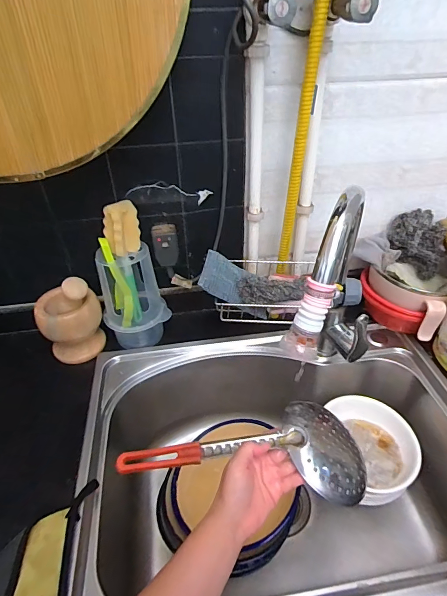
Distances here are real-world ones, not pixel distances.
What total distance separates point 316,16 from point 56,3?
0.962 ft

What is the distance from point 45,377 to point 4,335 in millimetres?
109

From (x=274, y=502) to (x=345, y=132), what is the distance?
560mm

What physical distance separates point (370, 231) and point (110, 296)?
50.4 centimetres

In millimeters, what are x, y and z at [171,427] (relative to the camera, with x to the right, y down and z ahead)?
(-98, 245, 700)

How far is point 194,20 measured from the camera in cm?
47.6

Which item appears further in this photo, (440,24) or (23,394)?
(23,394)

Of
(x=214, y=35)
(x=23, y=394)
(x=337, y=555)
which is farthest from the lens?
(x=23, y=394)

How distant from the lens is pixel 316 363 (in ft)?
2.265

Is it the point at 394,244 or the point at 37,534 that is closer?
the point at 37,534

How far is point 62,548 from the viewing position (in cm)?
43.0

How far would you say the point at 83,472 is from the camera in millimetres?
507

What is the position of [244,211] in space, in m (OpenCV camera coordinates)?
(0.037, -0.152, 0.654)

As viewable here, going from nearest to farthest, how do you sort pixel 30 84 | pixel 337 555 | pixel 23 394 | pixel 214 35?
pixel 30 84
pixel 214 35
pixel 337 555
pixel 23 394

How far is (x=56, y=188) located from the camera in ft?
2.082

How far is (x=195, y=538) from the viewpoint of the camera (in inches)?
15.52

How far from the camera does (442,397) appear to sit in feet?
1.914

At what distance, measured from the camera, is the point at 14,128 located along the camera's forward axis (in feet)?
1.392

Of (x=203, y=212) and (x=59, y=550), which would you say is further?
(x=203, y=212)

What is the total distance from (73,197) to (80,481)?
1.554ft

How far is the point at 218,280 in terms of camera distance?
55.8 centimetres

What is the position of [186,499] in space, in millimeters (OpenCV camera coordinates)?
(-54, 298, 549)

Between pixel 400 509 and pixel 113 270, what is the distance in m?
0.613
